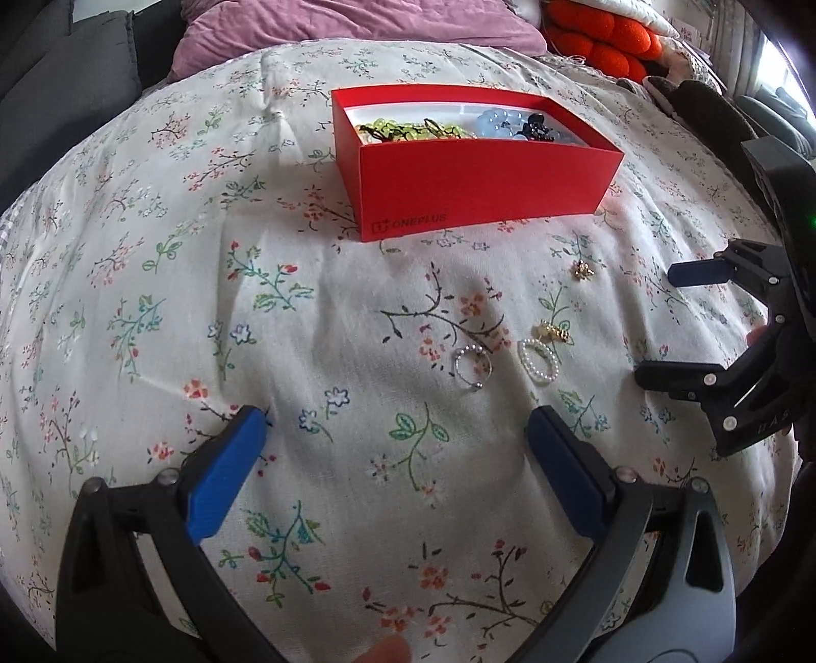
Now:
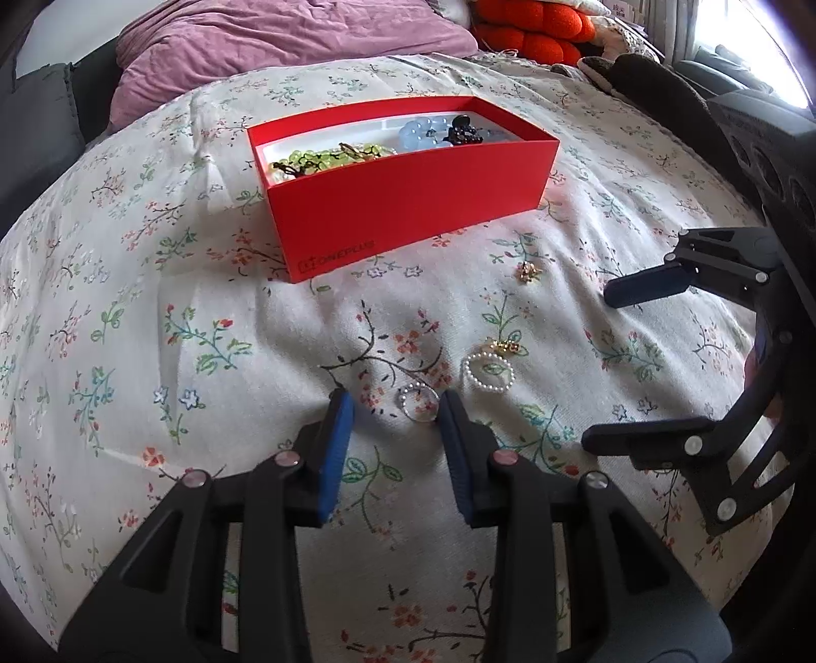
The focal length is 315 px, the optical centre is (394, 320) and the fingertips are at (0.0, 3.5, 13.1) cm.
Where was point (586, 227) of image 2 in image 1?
[638, 237]
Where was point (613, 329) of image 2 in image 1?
[647, 339]
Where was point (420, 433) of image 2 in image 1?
[473, 395]
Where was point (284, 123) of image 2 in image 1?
[369, 91]
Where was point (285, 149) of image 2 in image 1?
[368, 116]
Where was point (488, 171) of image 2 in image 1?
[556, 169]
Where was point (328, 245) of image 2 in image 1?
[404, 211]
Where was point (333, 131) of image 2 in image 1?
[414, 106]
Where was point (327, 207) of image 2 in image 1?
[412, 174]
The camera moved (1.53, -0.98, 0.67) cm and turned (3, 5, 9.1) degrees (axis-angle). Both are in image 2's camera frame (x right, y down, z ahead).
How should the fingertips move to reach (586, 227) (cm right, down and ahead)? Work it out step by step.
In image 1: (638, 237)
Lens distortion: too large to triangulate
Depth ≈ 18.3 cm
Right of the camera ≈ 13.5 cm
Down from the camera ≈ -6.5 cm
From the fingertips = (right, down, depth) - fingertips = (13.5, -6.5, 18.3) - (0.0, 3.5, 13.1) = (13.5, -10.0, 5.2) cm
Would the fingertips close on that exact spot? no
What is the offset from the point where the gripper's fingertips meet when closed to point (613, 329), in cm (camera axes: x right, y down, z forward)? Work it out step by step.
In image 1: (647, 339)
Lens distortion: too large to triangulate
Depth ≈ 13.8 cm
Right of the camera ≈ 11.7 cm
Down from the camera ≈ 0.5 cm
From the fingertips = (right, down, depth) - fingertips = (11.7, 0.5, 13.8) - (0.0, 3.5, 13.1) = (11.7, -3.0, 0.7) cm
Would the fingertips close on that exact spot? no
